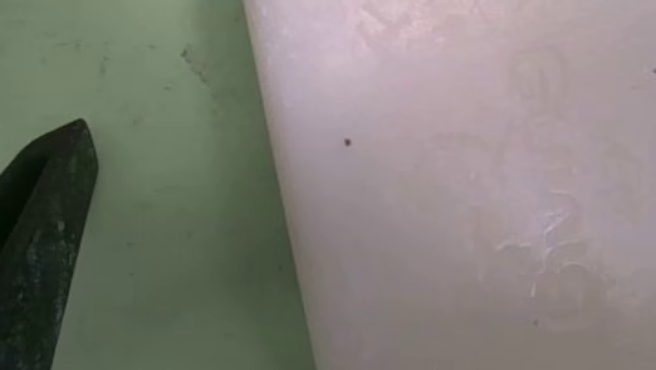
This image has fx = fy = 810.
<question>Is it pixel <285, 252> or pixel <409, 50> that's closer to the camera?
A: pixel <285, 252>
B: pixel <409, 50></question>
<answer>B</answer>
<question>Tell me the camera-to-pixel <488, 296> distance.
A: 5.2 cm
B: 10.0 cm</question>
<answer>B</answer>
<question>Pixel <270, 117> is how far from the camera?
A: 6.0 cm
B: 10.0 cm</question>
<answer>B</answer>
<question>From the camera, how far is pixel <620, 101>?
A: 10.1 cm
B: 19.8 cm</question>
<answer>A</answer>
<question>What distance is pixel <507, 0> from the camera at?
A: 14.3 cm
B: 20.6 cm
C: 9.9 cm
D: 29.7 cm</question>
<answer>C</answer>
